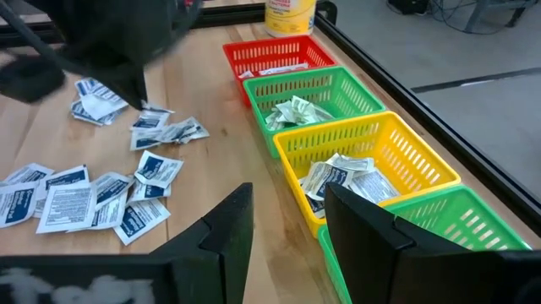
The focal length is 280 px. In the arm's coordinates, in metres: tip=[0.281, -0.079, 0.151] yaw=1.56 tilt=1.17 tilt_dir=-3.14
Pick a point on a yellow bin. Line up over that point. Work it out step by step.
Yellow bin: pixel (374, 135)
Going straight down, the gripper lands: below the picture
Gap right in the picture: about 0.116 m
Gap up in the picture: about 0.193 m
Picture right, in the arm's axes = (cos(yaw), sin(yaw)) = (cos(1.56), sin(1.56)) = (0.011, 1.000)
Picture up, in the arm's axes = (-sin(yaw), cos(yaw)) = (-1.000, 0.011)
Move = gap right * picture right + gap up * picture up = 0.116 * (0.011, 1.000) + 0.193 * (-1.000, 0.011) = (-0.192, 0.118) m
Target = tip + move = (0.281, -0.079) + (-0.192, 0.118) = (0.089, 0.039) m
Length of the move = sqrt((-0.192)^2 + 0.118^2) = 0.225 m
Lined up already (within 0.02 m)? 0.225 >= 0.02, so no
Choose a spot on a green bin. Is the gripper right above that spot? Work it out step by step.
Green bin: pixel (325, 85)
Going straight down, the gripper lands: below the picture
Gap right in the picture: about 0.070 m
Gap up in the picture: about 0.300 m
Picture right, in the arm's axes = (cos(yaw), sin(yaw)) = (cos(1.56), sin(1.56)) = (0.011, 1.000)
Picture up, in the arm's axes = (-sin(yaw), cos(yaw)) = (-1.000, 0.011)
Move = gap right * picture right + gap up * picture up = 0.070 * (0.011, 1.000) + 0.300 * (-1.000, 0.011) = (-0.299, 0.073) m
Target = tip + move = (0.281, -0.079) + (-0.299, 0.073) = (-0.018, -0.006) m
Length of the move = sqrt((-0.299)^2 + 0.073^2) = 0.308 m
Lined up (within 0.02 m)? 0.308 >= 0.02, so no
